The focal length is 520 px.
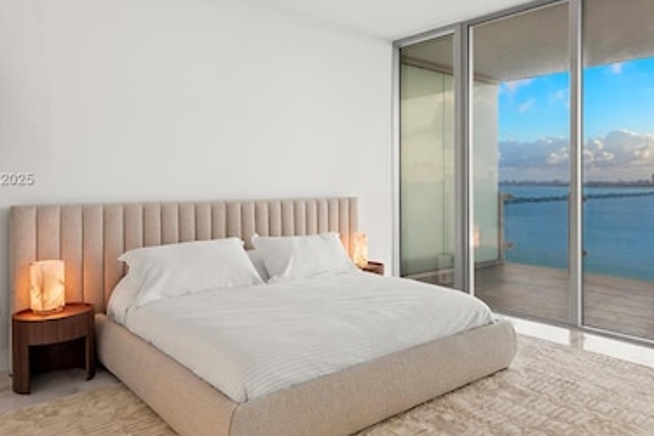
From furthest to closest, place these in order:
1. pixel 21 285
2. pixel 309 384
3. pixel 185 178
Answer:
pixel 185 178 > pixel 21 285 > pixel 309 384

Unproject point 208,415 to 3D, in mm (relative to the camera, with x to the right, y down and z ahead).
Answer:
(-489, 824, 2284)

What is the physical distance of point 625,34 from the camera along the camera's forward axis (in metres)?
3.77

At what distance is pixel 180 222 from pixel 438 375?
7.43 ft

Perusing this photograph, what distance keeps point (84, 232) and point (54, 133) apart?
0.71m

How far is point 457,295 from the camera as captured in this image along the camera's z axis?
3310 millimetres

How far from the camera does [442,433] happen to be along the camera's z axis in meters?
2.55

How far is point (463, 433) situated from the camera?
2544 millimetres

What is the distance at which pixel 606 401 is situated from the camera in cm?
281

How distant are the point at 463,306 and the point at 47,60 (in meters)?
3.17

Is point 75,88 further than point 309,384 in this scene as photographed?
Yes

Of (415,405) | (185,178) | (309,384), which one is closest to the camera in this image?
(309,384)

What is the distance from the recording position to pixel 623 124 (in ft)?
12.5

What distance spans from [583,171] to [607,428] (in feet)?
7.28

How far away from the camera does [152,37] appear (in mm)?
3976

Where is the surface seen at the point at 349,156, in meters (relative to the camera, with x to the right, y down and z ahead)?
(0.25, -0.65, 5.29)

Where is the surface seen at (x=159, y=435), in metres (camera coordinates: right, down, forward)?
(-0.80, 1.04, 2.66)

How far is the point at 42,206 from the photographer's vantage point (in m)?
3.51

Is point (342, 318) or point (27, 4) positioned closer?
point (342, 318)

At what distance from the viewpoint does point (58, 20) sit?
3591 millimetres

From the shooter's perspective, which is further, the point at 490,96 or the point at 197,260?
the point at 490,96

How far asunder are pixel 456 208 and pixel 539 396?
8.14 feet

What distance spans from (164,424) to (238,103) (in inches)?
104
